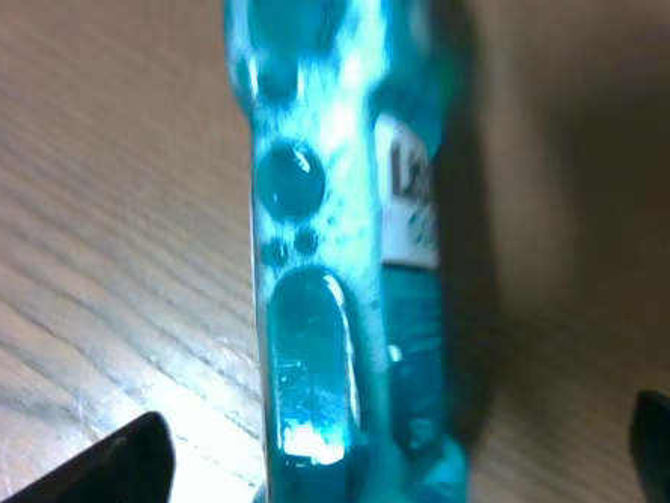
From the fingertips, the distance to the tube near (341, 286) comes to 3.6 centimetres.
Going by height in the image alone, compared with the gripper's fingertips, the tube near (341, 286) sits higher.
